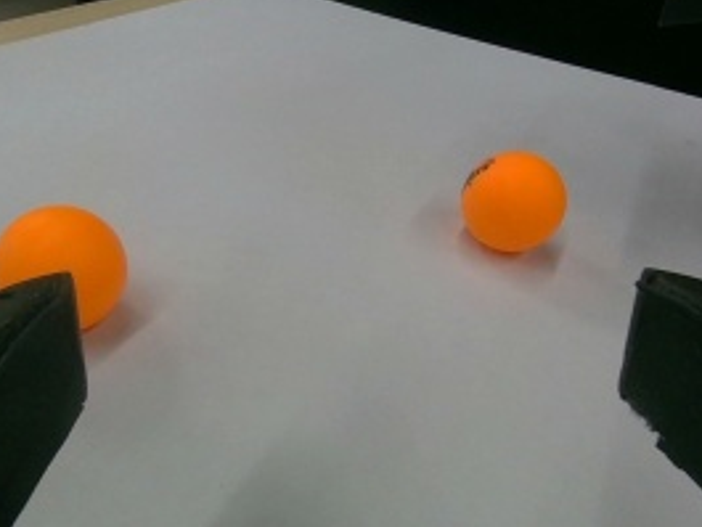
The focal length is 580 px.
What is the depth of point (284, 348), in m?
0.189
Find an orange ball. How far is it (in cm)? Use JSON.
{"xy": [56, 239], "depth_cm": 16.7}
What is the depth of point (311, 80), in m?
0.366
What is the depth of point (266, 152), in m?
0.291
